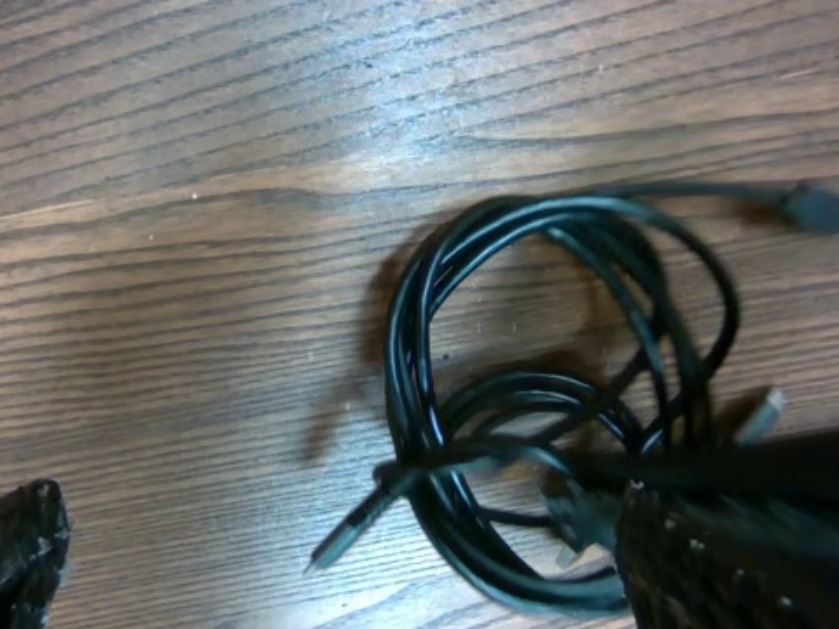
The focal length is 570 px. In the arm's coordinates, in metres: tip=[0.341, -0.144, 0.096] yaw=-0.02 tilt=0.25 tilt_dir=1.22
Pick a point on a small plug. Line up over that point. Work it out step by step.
Small plug: at (817, 208)
Spot straight below the gripper: (322, 347)
Error right in the image ≈ 0.175 m
Error up in the image ≈ 0.050 m
Image right, in the arm's axes = (cos(yaw), sin(yaw)) = (cos(-0.02), sin(-0.02)) = (1.000, -0.020)
Image up, in the arm's axes = (-sin(yaw), cos(yaw)) = (0.020, 1.000)
Move = error right × image right + error up × image up = 0.175 × (1.000, -0.020) + 0.050 × (0.020, 1.000) = (0.176, 0.046) m
New position = tip + move = (0.341, -0.144) + (0.176, 0.046) = (0.517, -0.098) m
Distance to move = √(0.176² + 0.046²) = 0.182 m
Lined up already (within 0.02 m)? 0.182 ≥ 0.02, so no
